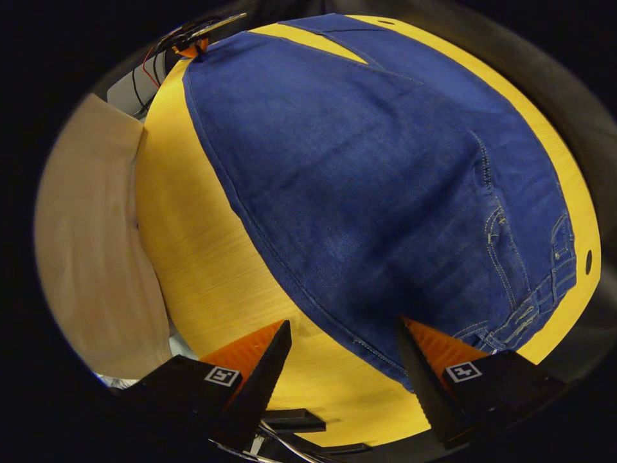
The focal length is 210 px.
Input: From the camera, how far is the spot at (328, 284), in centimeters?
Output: 13.6 cm
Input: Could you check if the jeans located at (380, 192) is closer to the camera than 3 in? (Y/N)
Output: N
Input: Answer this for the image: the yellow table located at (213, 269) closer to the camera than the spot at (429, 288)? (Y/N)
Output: N
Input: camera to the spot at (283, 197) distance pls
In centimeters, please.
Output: 14.5 cm
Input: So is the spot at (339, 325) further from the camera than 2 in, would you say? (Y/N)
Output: Y
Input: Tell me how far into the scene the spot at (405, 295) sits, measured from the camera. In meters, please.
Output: 0.127 m
